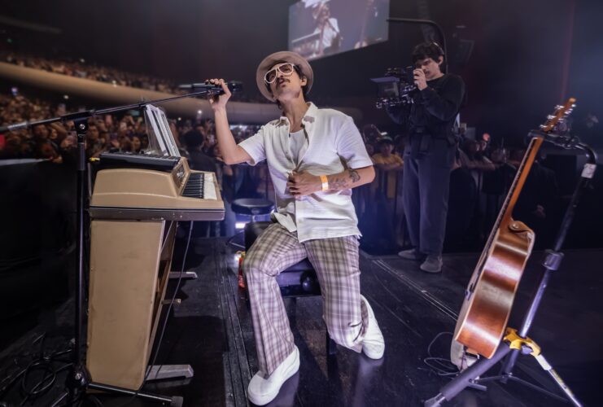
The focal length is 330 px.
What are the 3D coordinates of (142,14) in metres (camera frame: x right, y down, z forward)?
(-5.02, -5.96, 10.34)

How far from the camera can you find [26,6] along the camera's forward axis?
8.88 meters

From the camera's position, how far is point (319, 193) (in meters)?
2.07

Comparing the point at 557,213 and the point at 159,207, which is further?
the point at 557,213

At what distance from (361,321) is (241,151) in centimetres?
135

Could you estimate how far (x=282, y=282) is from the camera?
6.70 ft

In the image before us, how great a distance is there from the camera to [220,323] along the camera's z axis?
8.75 ft

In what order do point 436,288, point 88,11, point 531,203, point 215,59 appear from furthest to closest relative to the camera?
point 215,59 > point 88,11 > point 531,203 > point 436,288

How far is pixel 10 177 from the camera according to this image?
256cm

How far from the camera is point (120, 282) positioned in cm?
167

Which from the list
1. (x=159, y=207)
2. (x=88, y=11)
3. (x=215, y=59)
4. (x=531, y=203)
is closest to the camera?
(x=159, y=207)

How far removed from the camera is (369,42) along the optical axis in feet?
28.1

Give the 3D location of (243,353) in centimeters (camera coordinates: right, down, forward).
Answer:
(-40, 103, 225)

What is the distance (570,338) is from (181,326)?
3.00 metres

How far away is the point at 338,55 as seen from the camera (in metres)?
12.0

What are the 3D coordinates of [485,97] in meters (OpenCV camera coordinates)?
(4.15, -2.40, 7.41)

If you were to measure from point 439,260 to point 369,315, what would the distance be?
6.45 ft

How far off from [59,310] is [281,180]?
226 centimetres

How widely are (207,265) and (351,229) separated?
2445 millimetres

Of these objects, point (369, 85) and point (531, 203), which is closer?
point (531, 203)

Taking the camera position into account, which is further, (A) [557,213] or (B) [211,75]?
(B) [211,75]

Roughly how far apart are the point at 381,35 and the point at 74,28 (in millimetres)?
9110

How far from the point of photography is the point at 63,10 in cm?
959
